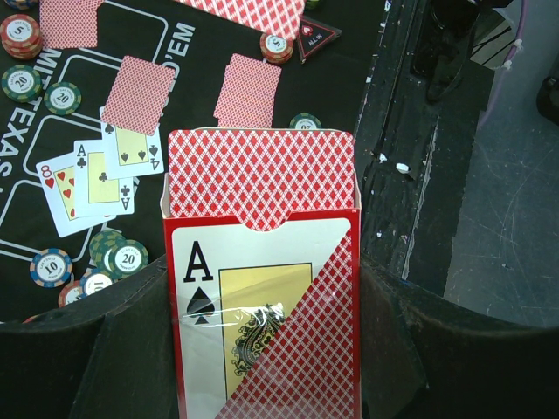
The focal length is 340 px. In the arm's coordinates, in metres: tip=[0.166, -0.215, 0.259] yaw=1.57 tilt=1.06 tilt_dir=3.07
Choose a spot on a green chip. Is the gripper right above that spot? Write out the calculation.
Green chip: pixel (63, 96)
Spot straight below the gripper: (268, 253)
Gap right in the image ≈ -0.209 m
Gap up in the image ≈ 0.189 m
Image right, in the arm's axes = (cos(yaw), sin(yaw)) = (cos(1.57), sin(1.57)) = (0.001, 1.000)
Image up, in the arm's axes = (-sin(yaw), cos(yaw)) = (-1.000, 0.001)
Move = gap right × image right + gap up × image up = -0.209 × (0.001, 1.000) + 0.189 × (-1.000, 0.001) = (-0.189, -0.209) m
Goal = tip + move = (0.166, -0.215) + (-0.189, -0.209) = (-0.023, -0.424) m
Length of the move = √((-0.189)² + (-0.209)²) = 0.282 m
Lined up (within 0.02 m)? 0.282 ≥ 0.02, so no
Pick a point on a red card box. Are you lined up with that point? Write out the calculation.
Red card box: pixel (265, 178)
Spot straight below the gripper: (268, 253)
Gap right in the image ≈ -0.006 m
Gap up in the image ≈ 0.022 m
Image right, in the arm's axes = (cos(yaw), sin(yaw)) = (cos(1.57), sin(1.57)) = (0.001, 1.000)
Image up, in the arm's axes = (-sin(yaw), cos(yaw)) = (-1.000, 0.001)
Move = gap right × image right + gap up × image up = -0.006 × (0.001, 1.000) + 0.022 × (-1.000, 0.001) = (-0.022, -0.006) m
Goal = tip + move = (0.166, -0.215) + (-0.022, -0.006) = (0.144, -0.221) m
Length of the move = √((-0.022)² + (-0.006)²) = 0.023 m
Lined up (within 0.02 m)? 0.023 ≥ 0.02, so no
